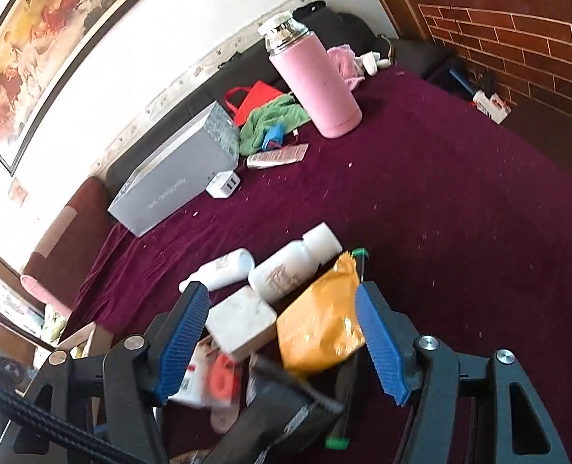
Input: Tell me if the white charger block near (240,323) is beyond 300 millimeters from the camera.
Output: no
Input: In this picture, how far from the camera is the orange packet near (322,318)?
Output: 16.0 centimeters from the camera.
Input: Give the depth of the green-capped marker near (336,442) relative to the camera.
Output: The depth is 12.6 centimeters.
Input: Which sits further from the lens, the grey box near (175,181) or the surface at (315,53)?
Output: Farther: the grey box near (175,181)
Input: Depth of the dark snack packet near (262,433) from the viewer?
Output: The depth is 12.8 centimeters.
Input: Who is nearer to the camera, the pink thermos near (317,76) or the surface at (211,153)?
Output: The pink thermos near (317,76) is nearer.
